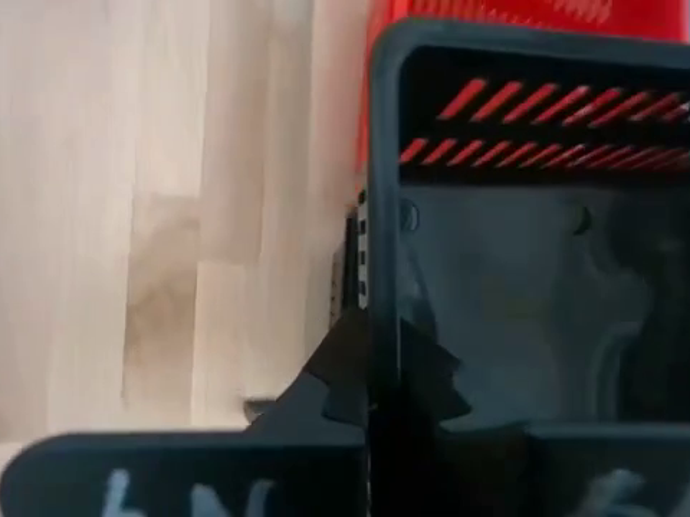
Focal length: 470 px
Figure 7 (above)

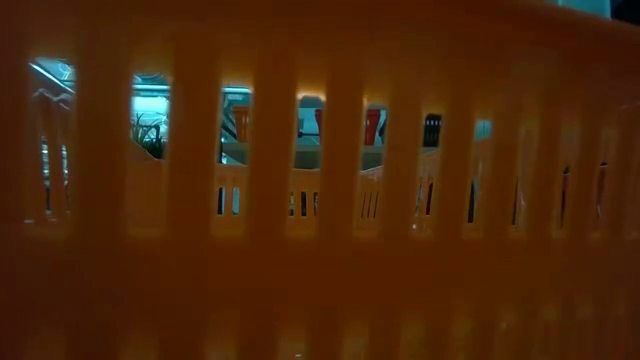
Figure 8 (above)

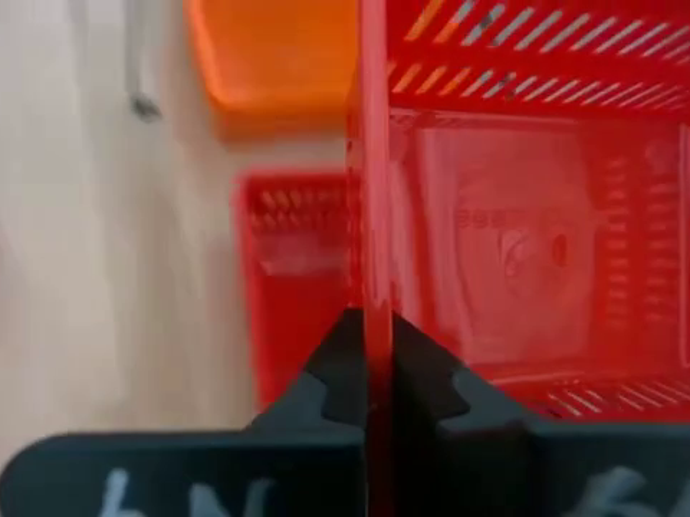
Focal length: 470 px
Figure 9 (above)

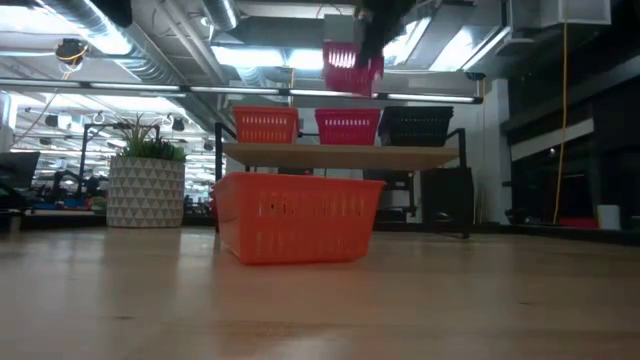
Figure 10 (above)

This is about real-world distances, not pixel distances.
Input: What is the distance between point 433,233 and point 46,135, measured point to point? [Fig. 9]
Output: around 0.317 m
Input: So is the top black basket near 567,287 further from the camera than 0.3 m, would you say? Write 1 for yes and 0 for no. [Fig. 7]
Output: 0
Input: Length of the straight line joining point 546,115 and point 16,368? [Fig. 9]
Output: around 0.366 m
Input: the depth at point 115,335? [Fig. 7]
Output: around 0.316 m
